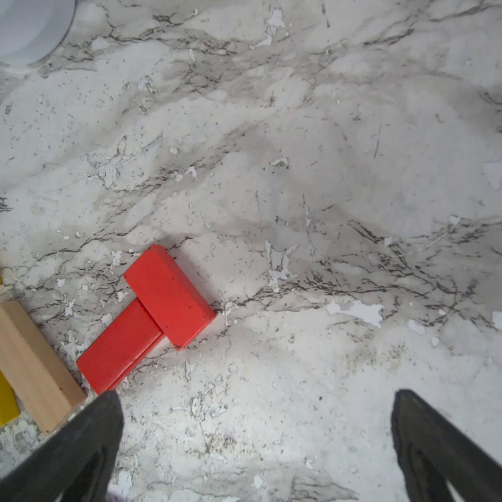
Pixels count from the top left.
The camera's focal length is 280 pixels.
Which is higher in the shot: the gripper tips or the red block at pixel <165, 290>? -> the red block at pixel <165, 290>
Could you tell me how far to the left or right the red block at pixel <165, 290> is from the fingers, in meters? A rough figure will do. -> left by 0.06 m
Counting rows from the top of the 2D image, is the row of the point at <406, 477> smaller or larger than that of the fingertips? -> larger
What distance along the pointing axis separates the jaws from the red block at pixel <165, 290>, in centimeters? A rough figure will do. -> 9 cm
